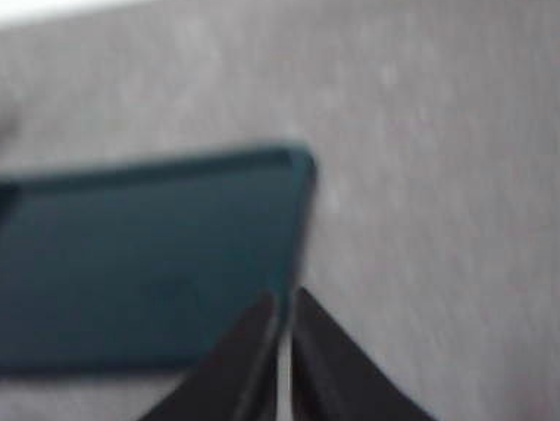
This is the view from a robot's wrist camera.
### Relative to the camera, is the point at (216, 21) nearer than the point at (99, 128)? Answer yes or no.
No.

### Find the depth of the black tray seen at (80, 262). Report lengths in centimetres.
About 37.4 centimetres.

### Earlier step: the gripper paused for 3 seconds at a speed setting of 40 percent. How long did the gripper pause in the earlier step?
It paused for 3 seconds.

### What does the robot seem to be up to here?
The gripper seems to be hovering near a flat item on a grey surface, but the exact task isn't clear.

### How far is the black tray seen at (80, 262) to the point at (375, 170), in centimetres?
About 17.4 centimetres.

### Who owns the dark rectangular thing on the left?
I can't tell from the photo who owns it.

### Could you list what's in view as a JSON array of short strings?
["dark tray", "grey surface", "black gripper fingers"]

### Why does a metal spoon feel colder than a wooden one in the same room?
Metal conducts heat away from your hand faster than wood does, so it feels colder.

